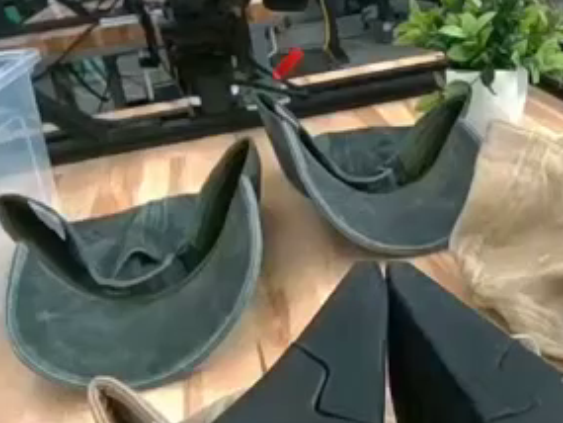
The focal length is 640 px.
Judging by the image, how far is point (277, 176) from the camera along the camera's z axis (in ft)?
1.986

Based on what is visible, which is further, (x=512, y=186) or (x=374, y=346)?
(x=512, y=186)

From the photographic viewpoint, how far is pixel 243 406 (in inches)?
2.52

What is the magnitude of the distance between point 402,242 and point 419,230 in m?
0.019

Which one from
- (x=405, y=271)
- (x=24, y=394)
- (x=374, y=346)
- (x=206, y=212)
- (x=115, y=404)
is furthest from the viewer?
(x=206, y=212)

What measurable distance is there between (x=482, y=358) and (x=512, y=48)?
1.776 ft

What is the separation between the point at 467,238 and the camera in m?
0.408

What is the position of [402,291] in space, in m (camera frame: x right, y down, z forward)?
(0.017, 0.011, 0.091)

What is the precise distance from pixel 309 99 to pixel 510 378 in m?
0.703

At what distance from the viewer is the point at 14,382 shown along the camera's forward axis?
1.286ft

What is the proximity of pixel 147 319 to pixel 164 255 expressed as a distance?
6.9cm

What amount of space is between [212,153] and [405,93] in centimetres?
24.5

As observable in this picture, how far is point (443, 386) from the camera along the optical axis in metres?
0.070

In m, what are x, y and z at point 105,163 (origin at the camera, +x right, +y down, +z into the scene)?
(-0.189, -0.053, 0.717)

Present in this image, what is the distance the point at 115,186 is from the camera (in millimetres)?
651

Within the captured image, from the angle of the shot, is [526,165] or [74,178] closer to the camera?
[526,165]

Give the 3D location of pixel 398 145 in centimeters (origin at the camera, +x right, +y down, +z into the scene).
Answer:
(10.6, -6.0, 57.9)

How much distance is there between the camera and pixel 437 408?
0.073 metres

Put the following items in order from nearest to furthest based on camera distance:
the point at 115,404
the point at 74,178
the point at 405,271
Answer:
the point at 405,271, the point at 115,404, the point at 74,178

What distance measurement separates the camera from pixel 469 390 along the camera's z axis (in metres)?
0.064

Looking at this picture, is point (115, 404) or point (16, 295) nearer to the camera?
point (115, 404)

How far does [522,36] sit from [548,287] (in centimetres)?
29.2

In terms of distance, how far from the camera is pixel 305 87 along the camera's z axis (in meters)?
0.795
